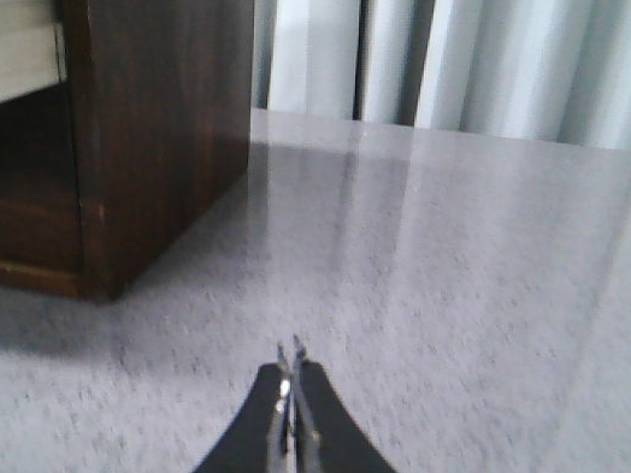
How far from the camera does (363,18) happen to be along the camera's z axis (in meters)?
0.72

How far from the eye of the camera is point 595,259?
408mm

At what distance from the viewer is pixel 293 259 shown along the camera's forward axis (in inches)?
14.78

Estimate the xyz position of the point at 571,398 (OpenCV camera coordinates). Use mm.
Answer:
(115, 73, 271)

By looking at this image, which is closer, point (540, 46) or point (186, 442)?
point (186, 442)

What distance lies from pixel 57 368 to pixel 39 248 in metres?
0.07

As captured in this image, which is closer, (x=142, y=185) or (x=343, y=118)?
(x=142, y=185)

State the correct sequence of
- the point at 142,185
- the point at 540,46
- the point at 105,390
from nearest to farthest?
the point at 105,390, the point at 142,185, the point at 540,46

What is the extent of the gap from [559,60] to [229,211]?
45.0 cm

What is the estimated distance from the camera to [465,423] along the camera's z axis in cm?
24.9

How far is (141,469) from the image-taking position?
213mm

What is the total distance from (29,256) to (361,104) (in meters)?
0.53

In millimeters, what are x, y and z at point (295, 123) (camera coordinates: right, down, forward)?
(-24, -134, 701)

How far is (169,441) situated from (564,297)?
24.5 centimetres

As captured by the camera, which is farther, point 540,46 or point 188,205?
point 540,46

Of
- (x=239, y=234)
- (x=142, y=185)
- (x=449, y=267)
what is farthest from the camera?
(x=239, y=234)

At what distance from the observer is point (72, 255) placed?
0.982 feet

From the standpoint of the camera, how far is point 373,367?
0.913ft

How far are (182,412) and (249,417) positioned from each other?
0.17m

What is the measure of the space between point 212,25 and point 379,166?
0.24m

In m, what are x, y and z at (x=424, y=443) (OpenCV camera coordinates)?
(0.043, 0.082, 0.236)

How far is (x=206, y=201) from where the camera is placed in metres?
0.43

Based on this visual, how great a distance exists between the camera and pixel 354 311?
1.061 feet
